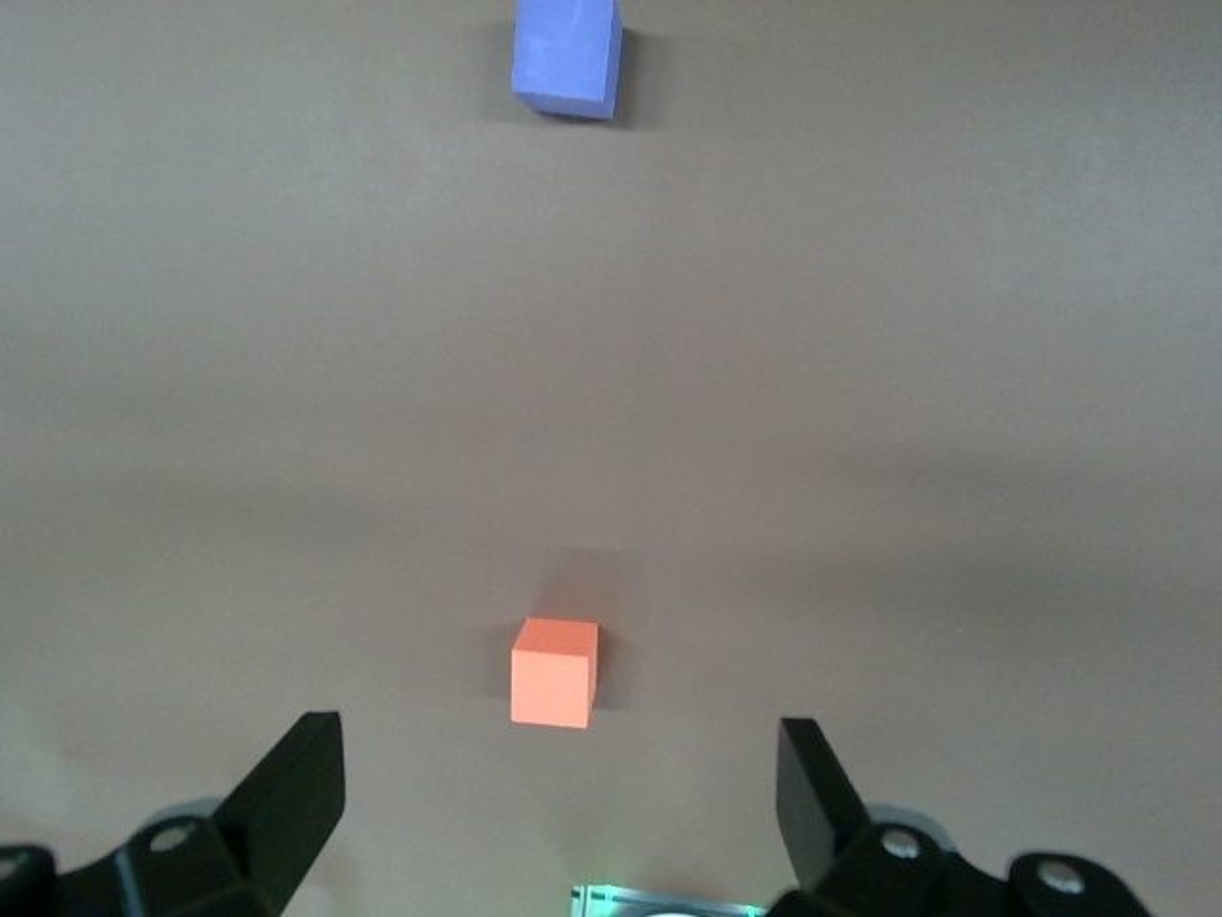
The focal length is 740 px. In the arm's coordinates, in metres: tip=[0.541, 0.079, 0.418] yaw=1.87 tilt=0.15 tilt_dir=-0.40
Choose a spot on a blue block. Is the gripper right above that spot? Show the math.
Blue block: at (566, 39)
Going straight down, the gripper lands at: (649, 413)
Offset right in the image ≈ -0.048 m
Offset up in the image ≈ 0.246 m
Image right, in the arm's axes = (cos(yaw), sin(yaw)) = (cos(1.87), sin(1.87)) = (-0.295, 0.956)
Image up, in the arm's axes = (-sin(yaw), cos(yaw)) = (-0.956, -0.295)
Move = offset right × image right + offset up × image up = -0.048 × (-0.295, 0.956) + 0.246 × (-0.956, -0.295) = (-0.221, -0.118) m
Target = tip + move = (0.541, 0.079) + (-0.221, -0.118) = (0.320, -0.039) m
Distance to move = √((-0.221)² + (-0.118)²) = 0.251 m
Lined up (within 0.02 m)? 0.251 ≥ 0.02, so no
